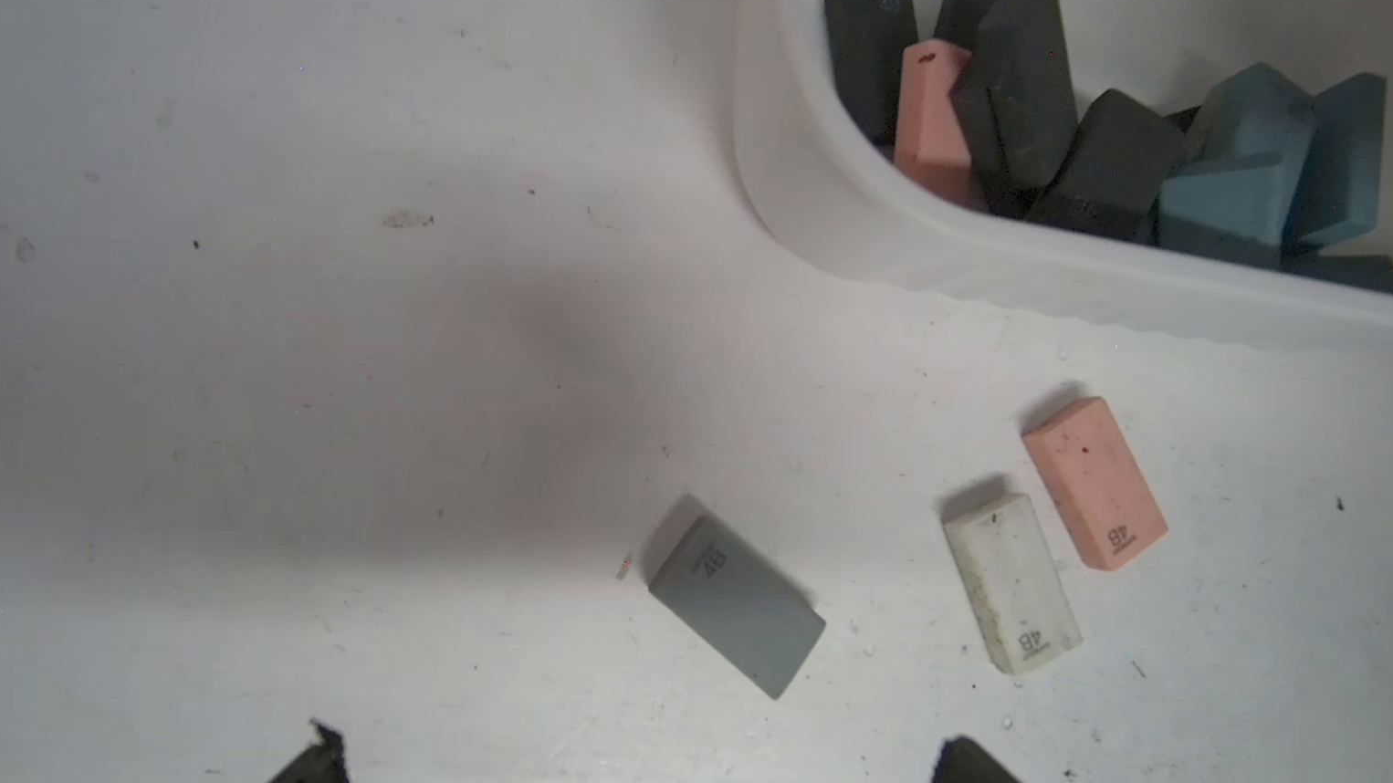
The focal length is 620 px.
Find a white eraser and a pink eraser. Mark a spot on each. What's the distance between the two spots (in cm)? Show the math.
White eraser: at (1010, 582), depth: about 17.8 cm
Pink eraser: at (1102, 495), depth: about 18.5 cm
Offset across the image: about 3.9 cm
Depth offset = 18.5 - 17.8 = 0.7 cm
Straight-line distance = sqrt(offset across the image^2 + depth offset^2) = sqrt(3.9^2 + 0.7^2) = 4.0 cm
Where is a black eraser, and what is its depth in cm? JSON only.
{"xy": [870, 12], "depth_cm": 18.1}
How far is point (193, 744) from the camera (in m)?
0.152
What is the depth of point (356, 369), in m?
0.164
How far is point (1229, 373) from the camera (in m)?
0.208
